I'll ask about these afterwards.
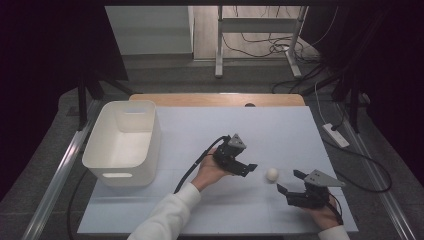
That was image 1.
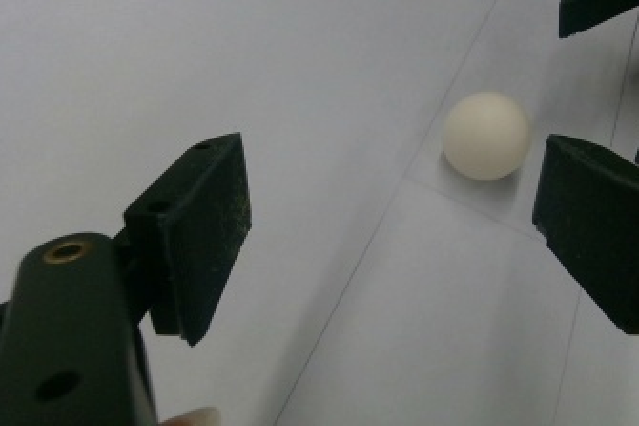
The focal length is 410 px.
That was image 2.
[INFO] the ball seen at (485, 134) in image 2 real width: 4 cm
